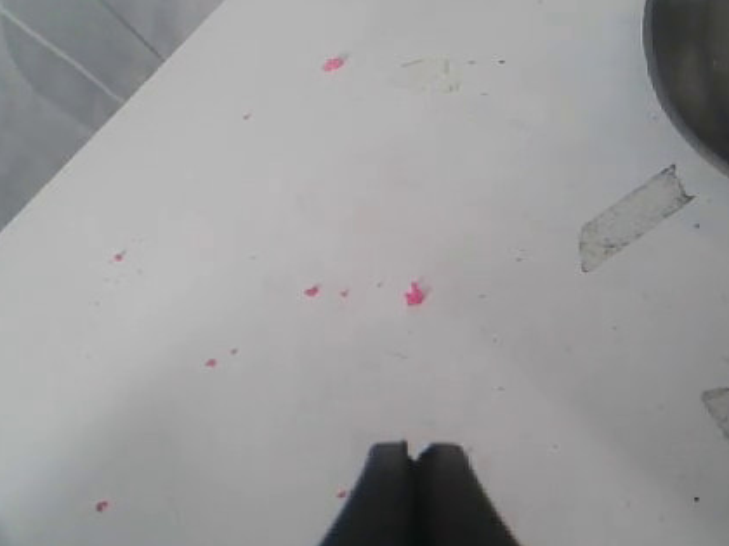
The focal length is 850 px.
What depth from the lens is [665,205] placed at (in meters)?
0.323

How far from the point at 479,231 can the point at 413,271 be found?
0.034 metres

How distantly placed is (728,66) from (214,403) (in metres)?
0.264

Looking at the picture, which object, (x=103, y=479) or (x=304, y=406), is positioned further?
(x=103, y=479)

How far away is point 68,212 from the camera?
1.821 feet

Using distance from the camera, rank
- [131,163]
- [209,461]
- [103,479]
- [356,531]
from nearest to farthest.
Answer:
[356,531] < [209,461] < [103,479] < [131,163]

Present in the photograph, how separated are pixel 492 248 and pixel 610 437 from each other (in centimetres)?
10.1

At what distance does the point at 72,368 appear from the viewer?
0.468m

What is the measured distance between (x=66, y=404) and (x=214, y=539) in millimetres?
142

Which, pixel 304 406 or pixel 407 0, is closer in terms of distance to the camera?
pixel 304 406

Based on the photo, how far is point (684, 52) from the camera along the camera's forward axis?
1.109 feet

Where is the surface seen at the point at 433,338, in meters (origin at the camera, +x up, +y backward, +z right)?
(-0.027, -0.349, 0.028)

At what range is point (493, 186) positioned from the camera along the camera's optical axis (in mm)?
375

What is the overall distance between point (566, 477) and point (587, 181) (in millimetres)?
126

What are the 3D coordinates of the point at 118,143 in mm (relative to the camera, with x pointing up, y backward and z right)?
(85, -568, -160)

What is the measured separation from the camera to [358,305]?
0.381 meters

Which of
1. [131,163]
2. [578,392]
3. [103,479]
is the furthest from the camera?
[131,163]

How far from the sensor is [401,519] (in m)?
0.093

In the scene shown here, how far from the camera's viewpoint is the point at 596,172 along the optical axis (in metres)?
0.349

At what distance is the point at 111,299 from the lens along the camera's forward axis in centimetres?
48.2

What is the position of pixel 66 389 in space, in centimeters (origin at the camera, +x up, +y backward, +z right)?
(-6.2, -46.2, -15.7)

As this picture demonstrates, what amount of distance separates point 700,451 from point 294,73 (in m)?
0.327
